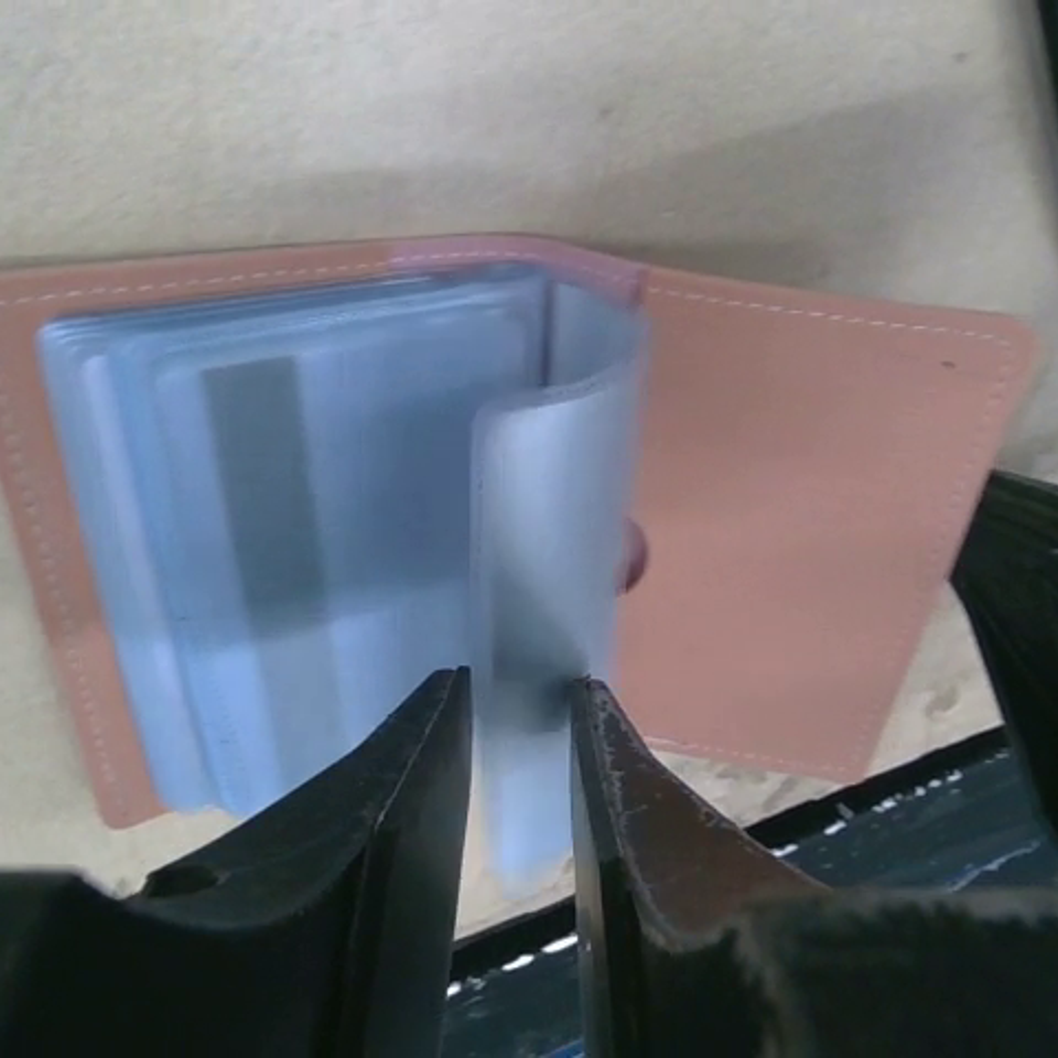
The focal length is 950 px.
the card holder at (331, 439)_width:
9.2 centimetres
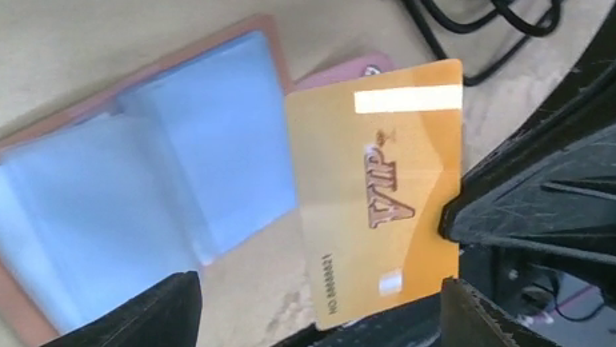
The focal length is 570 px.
the yellow-orange card marked VIP_width:
5.2 centimetres
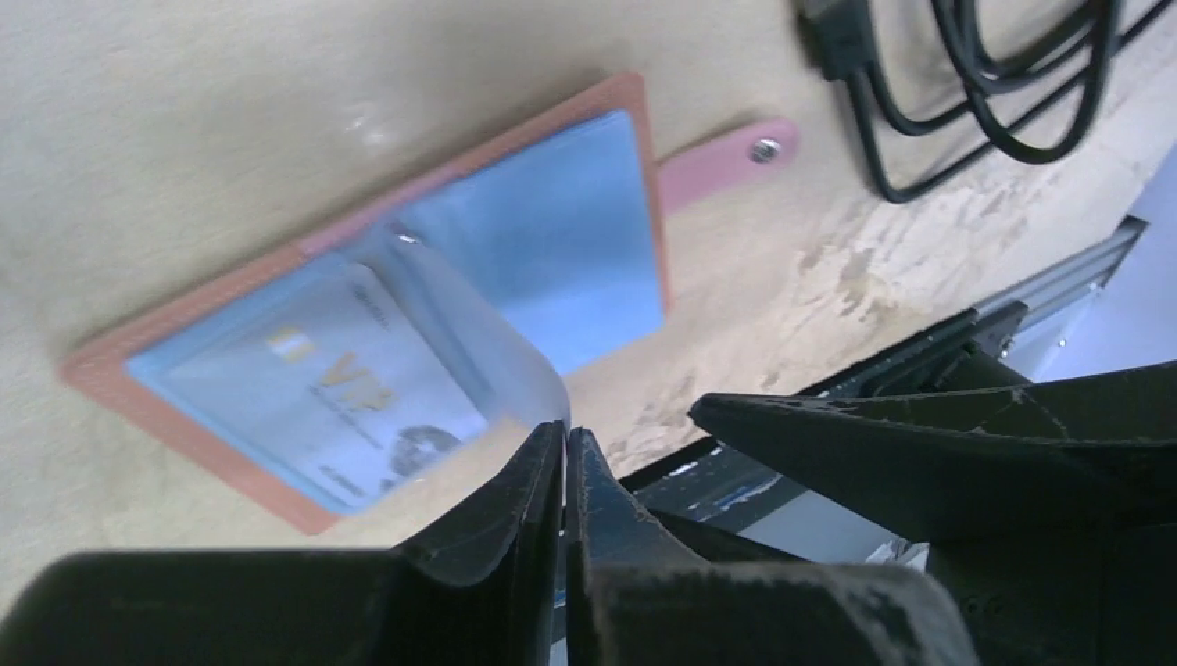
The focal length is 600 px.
the silvery credit card_width:
6.0 centimetres
